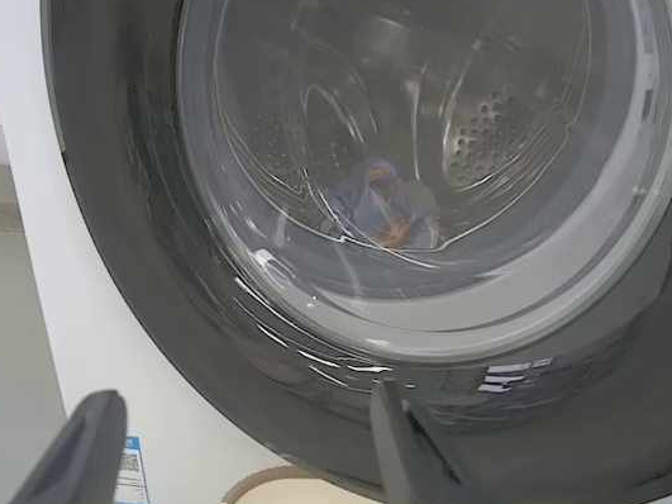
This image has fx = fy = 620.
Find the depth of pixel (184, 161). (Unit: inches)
17.2
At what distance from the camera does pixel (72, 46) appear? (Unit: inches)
14.7
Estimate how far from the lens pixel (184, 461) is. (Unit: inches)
22.4
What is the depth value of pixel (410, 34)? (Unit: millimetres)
418
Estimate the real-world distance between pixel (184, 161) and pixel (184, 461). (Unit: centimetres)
29.8
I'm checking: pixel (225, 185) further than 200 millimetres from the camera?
yep
